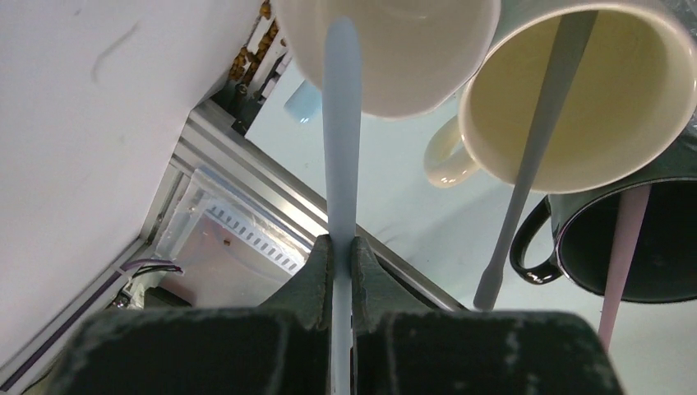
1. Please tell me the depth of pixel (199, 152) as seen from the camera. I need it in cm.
37.0 centimeters
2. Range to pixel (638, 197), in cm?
20.4 centimeters
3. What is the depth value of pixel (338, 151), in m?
0.103 meters
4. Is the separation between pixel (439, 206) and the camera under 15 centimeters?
no
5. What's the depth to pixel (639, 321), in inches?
13.3 inches
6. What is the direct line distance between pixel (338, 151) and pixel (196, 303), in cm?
58.6 centimeters
